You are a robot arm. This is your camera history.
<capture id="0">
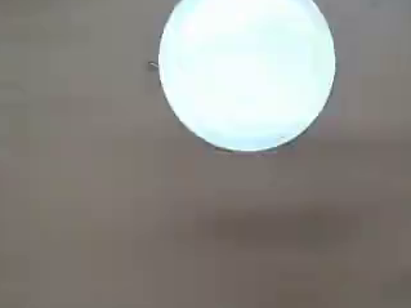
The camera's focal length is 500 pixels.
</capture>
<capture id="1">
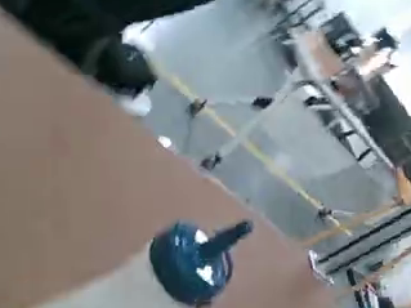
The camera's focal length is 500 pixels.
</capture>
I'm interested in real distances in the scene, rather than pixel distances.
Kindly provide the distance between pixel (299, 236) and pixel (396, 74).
293.7 cm.
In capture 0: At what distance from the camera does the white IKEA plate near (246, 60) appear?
53.9 cm.
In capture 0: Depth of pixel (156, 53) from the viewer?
55.5 cm.
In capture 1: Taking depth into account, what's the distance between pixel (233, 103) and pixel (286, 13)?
360.4 cm.
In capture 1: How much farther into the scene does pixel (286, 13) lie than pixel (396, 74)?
113.3 cm.
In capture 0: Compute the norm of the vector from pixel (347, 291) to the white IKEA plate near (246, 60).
30.1 cm.
